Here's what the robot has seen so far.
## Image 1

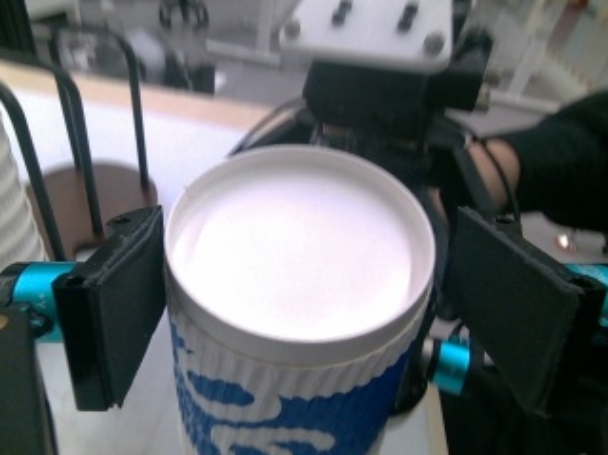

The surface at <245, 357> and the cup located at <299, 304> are 1.4 cm apart.
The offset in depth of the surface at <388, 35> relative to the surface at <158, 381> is -9.9 cm.
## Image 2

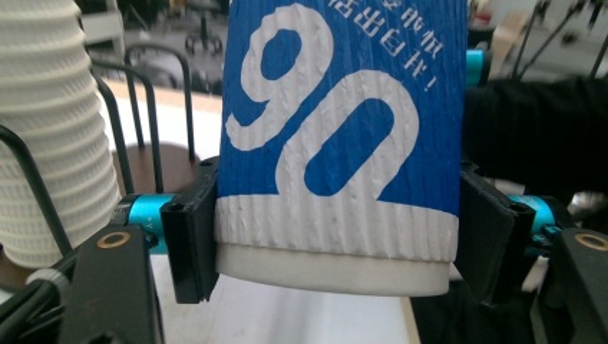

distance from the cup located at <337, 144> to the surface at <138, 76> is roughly 22.8 cm
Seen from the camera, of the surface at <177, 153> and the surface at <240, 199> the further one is the surface at <177, 153>.
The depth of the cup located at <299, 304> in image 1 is 7.8 cm.
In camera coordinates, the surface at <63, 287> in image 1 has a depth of 6.4 cm.
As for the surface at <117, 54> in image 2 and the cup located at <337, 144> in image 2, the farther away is the surface at <117, 54> in image 2.
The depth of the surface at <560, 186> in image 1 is 26.0 cm.
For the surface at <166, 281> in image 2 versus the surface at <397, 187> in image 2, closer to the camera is the surface at <397, 187> in image 2.
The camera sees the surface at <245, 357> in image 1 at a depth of 7.3 cm.
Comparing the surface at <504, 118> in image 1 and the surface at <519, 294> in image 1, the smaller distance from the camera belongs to the surface at <519, 294> in image 1.
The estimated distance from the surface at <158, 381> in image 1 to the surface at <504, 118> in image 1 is 261.7 cm.
